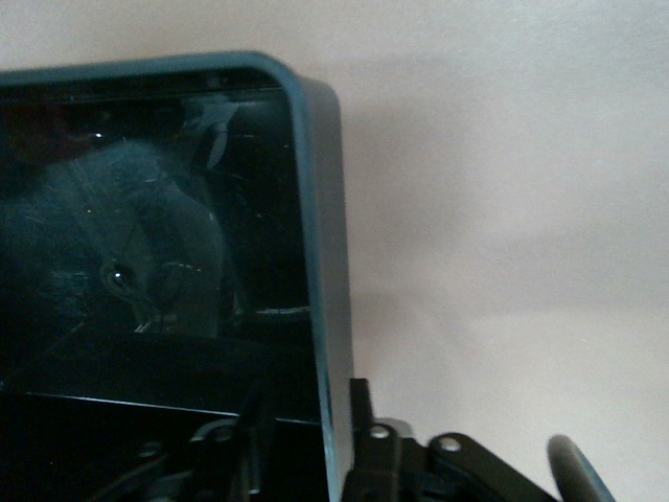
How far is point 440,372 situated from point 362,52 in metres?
0.183

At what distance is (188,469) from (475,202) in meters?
0.166

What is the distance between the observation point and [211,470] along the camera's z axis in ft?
0.317

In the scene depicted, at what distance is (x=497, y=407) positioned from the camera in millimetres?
249

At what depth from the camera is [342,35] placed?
18.3 cm

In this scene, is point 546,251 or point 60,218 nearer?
point 546,251

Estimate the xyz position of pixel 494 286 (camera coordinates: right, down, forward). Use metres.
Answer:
(0.085, 0.018, 0.217)

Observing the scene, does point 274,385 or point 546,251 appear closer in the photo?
point 546,251

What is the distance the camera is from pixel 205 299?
0.233m

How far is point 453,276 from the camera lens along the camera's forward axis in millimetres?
219

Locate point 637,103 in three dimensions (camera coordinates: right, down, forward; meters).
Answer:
(0.128, -0.064, 0.171)

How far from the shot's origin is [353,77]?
7.44 inches

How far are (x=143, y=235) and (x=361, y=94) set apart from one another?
5.47 inches

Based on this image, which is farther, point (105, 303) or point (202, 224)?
point (105, 303)

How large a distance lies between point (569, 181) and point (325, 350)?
149 mm

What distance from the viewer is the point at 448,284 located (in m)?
0.222

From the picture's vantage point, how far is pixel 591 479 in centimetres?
9.6

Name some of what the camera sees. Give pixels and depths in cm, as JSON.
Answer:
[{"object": "box wall", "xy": [325, 263], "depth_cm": 11.8}]
